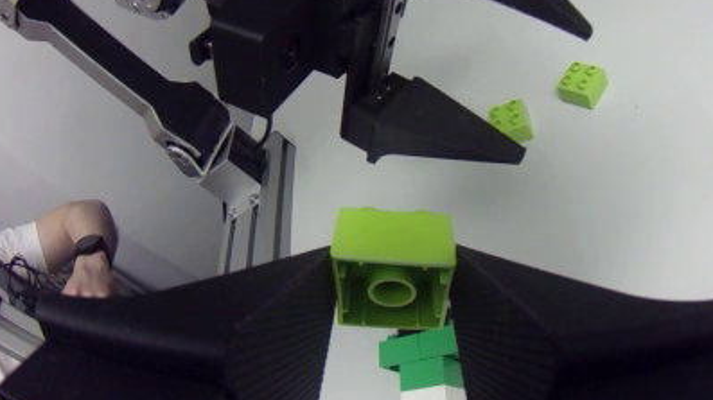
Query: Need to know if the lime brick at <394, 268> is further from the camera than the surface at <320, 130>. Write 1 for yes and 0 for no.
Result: 0
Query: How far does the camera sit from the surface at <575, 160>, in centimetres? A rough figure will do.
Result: 27 cm.
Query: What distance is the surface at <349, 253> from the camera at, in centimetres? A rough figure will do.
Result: 10 cm.
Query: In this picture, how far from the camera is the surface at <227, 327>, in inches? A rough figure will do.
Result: 2 in.
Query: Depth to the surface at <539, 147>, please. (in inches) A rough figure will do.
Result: 12 in.
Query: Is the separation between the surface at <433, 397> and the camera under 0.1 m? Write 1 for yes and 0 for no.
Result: 0
